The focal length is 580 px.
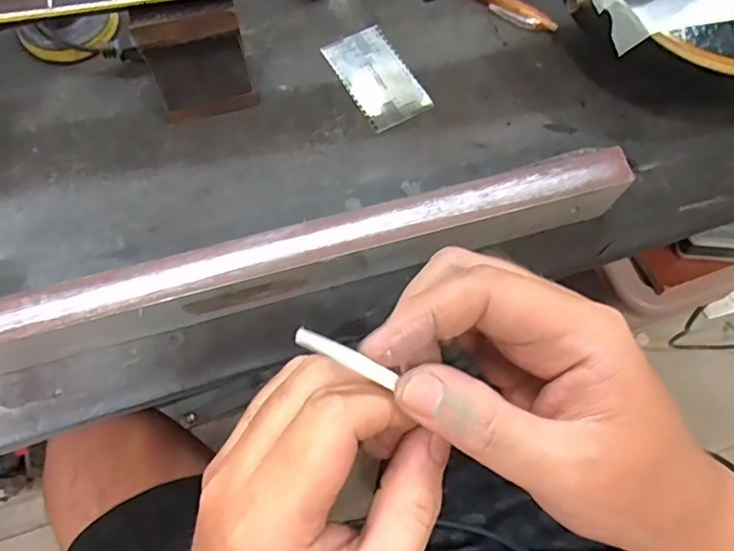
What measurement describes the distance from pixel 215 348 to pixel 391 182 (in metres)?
0.17

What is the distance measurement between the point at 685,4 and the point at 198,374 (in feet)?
1.22

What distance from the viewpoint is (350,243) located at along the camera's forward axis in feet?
1.10

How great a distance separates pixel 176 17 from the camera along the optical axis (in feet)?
1.12

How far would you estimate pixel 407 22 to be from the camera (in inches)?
18.20

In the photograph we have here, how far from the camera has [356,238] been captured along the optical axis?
33.6 cm

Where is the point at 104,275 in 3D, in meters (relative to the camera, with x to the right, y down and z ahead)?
(-0.147, 0.000, 0.325)

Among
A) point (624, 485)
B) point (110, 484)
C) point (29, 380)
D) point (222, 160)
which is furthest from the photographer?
point (110, 484)

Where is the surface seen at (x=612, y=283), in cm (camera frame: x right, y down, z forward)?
(33.3, 1.1, 78.9)

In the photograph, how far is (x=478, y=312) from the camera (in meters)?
0.20

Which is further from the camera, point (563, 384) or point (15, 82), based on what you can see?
point (15, 82)

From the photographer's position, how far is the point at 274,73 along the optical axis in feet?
1.46

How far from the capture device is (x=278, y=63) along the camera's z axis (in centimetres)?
44.7

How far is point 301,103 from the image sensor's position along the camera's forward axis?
1.419ft

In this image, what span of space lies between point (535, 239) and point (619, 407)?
209 millimetres

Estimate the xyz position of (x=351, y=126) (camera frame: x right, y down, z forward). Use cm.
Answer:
(-1.2, -10.9, 42.8)

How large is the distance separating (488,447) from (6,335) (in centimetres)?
26.0

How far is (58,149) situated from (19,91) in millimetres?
64

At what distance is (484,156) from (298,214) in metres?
0.14

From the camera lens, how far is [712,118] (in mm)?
433

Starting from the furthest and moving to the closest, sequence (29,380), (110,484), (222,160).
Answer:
1. (110,484)
2. (222,160)
3. (29,380)

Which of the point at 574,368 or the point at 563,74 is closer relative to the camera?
the point at 574,368

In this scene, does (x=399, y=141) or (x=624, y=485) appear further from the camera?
(x=399, y=141)
